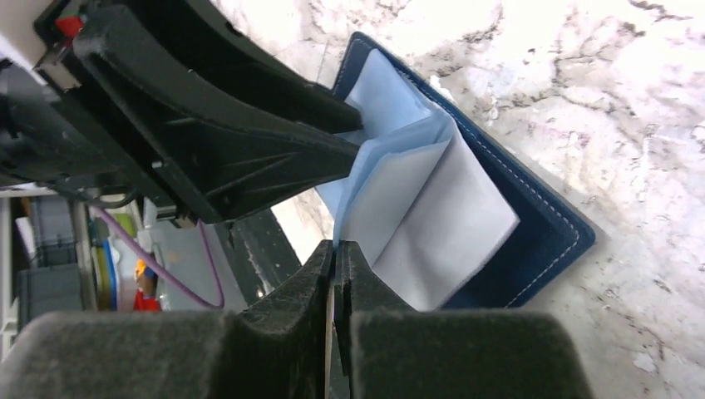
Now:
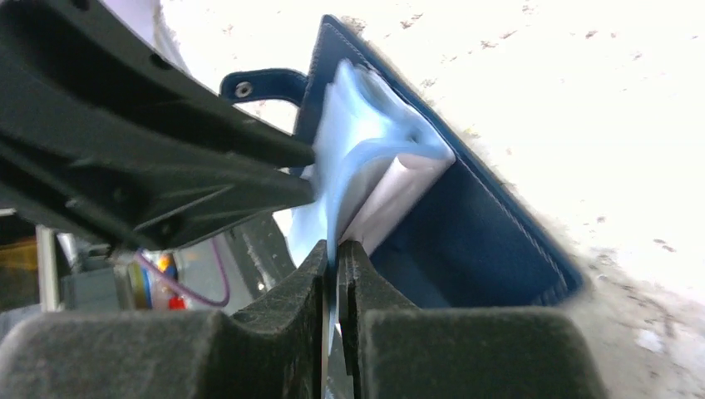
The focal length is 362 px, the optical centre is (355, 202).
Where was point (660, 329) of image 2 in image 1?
[654, 353]
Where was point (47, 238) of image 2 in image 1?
[5, 228]
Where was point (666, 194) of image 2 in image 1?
[665, 245]
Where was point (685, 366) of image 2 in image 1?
[673, 384]
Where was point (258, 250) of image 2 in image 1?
[259, 259]
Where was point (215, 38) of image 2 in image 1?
hidden
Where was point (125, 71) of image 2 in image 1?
moved
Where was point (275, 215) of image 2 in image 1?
[283, 227]
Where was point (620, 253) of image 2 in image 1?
[625, 289]
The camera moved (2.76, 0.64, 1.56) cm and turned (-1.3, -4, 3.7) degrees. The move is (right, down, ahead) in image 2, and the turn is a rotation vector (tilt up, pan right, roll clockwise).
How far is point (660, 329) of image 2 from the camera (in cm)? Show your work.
Same point in image 1: (654, 353)
Lens distortion: small
With the camera's turn undone = (654, 353) rotated by (1.3, 4, -3.7) degrees = (706, 331)
Shift in x = 706 - 660 = 46 px
Pixels from centre = 706 - 355 = 351 px
Depth = (focal length * move right - pixels from centre * move ahead) / shift = (362 * 2.76 - 351 * 1.56) / 46 = (999.12 - 547.56) / 46 = 451.56 / 46 = 9.8 cm
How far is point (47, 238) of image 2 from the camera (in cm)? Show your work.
Same point in image 1: (5, 228)
Lens distortion: small
With the camera's turn undone = (5, 228) rotated by (1.3, 4, -3.7) degrees = (53, 239)
Shift in x = 53 - 47 = 6 px, too small to triangulate
Depth by eye ≈ 209.4 cm
